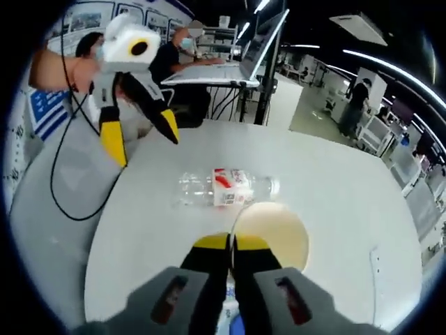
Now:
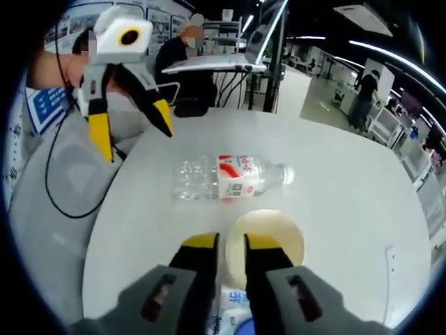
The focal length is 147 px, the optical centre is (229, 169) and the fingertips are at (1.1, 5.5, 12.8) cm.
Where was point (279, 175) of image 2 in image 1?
[266, 186]
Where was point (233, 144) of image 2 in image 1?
[227, 157]
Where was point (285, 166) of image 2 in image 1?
[272, 179]
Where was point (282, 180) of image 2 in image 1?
[269, 191]
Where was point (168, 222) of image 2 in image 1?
[169, 226]
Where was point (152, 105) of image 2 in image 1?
[160, 114]
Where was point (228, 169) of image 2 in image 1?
[223, 180]
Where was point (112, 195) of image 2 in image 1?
[115, 200]
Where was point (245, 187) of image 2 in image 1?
[237, 196]
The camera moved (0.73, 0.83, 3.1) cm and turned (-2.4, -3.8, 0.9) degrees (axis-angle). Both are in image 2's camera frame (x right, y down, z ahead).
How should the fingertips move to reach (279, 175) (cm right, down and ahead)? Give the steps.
In image 1: (266, 186)
Lens distortion: small
Corrected for the turn = (266, 186) rotated by (2.4, 3.8, -0.9) degrees = (277, 179)
Shift in y = 179 - 175 = 4 px, too small to triangulate
Depth by eye ≈ 20.3 cm
Right of the camera ≈ 7.2 cm
Down from the camera ≈ 0.9 cm
Offset = (right, down, depth) - fingertips = (7.2, 0.9, 20.3) - (1.1, 5.5, 12.8) = (6.1, -4.6, 7.5) cm
Between the fingers? no
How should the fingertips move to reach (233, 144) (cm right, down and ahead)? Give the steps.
In image 1: (227, 157)
Lens distortion: small
Corrected for the turn = (227, 157) rotated by (2.4, 3.8, -0.9) degrees = (237, 151)
Shift in y = 151 - 144 = 7 px, too small to triangulate
Depth by eye ≈ 30.4 cm
Right of the camera ≈ 1.0 cm
Down from the camera ≈ -5.2 cm
Offset = (right, down, depth) - fingertips = (1.0, -5.2, 30.4) - (1.1, 5.5, 12.8) = (-0.1, -10.7, 17.6) cm
Between the fingers? no
